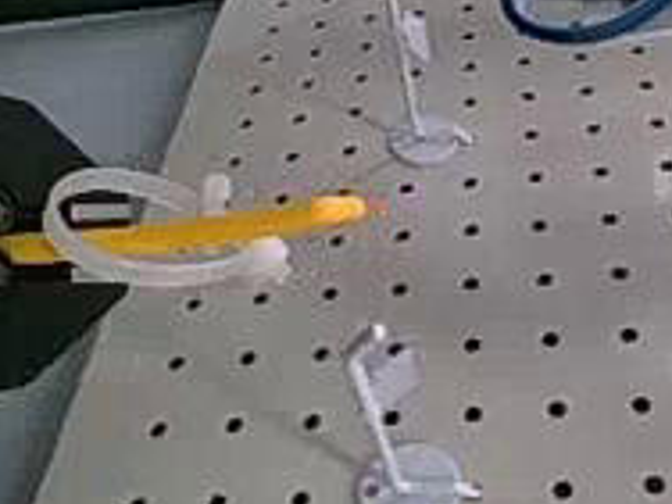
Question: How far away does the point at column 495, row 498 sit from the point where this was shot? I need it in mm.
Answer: 245mm or so.

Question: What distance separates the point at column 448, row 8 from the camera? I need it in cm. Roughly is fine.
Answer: Approximately 44cm.

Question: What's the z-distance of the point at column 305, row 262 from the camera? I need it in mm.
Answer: 334mm.

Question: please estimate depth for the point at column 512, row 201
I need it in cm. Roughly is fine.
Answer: The depth is 33cm.

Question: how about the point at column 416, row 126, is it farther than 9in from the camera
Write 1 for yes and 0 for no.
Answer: 1

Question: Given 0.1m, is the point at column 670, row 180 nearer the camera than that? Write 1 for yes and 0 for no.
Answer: 0

